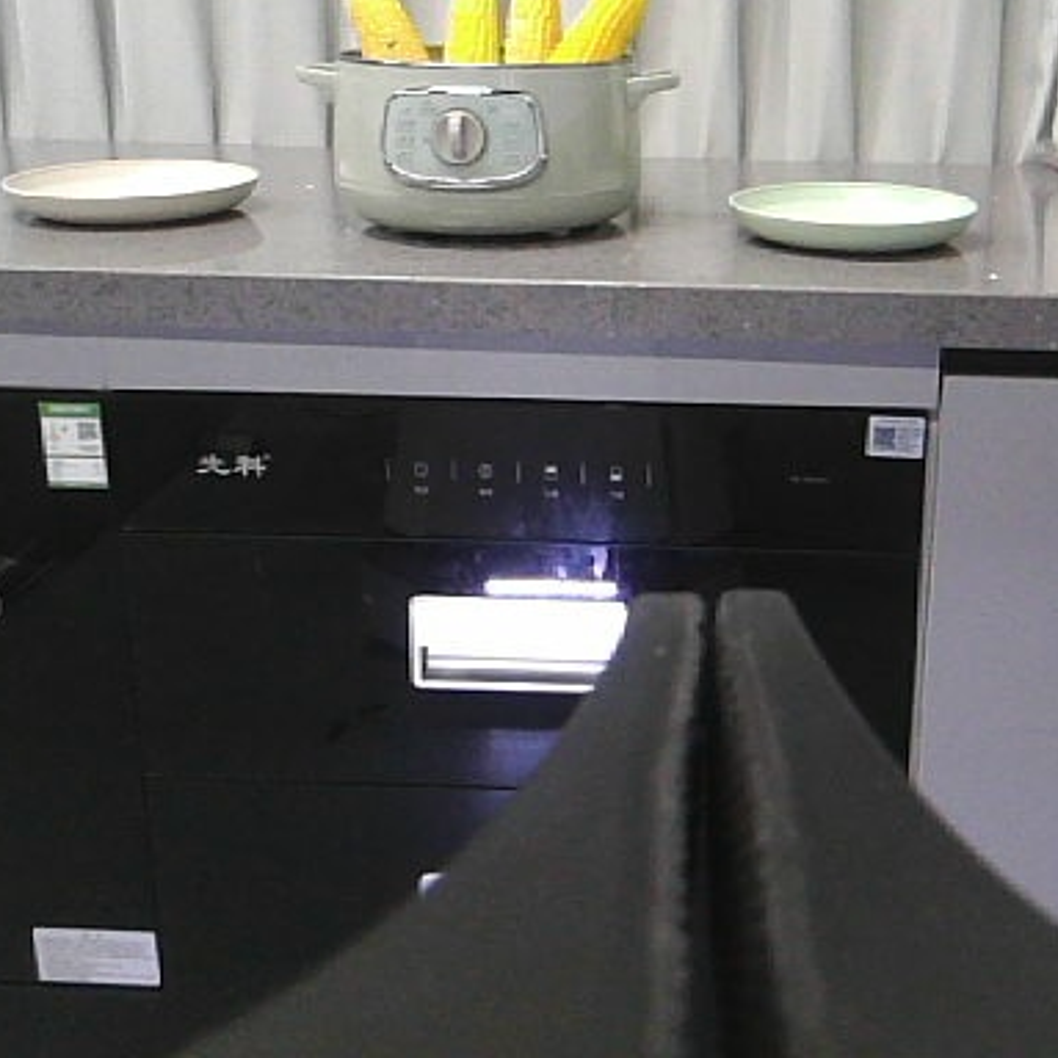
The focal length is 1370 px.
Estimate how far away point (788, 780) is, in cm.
8.6
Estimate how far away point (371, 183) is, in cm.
103.0
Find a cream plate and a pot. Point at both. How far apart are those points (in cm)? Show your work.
Cream plate: pixel (821, 227), depth ≈ 101.0 cm
Pot: pixel (448, 147), depth ≈ 99.0 cm
Gap in the image plane ≈ 27.7 cm
Depth gap = 101.0 − 99.0 = 2.0 cm
Total distance = √(gap in the image plane² + depth gap²) = √(27.7² + 2.0²) = 27.8 cm
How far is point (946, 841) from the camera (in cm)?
8.0
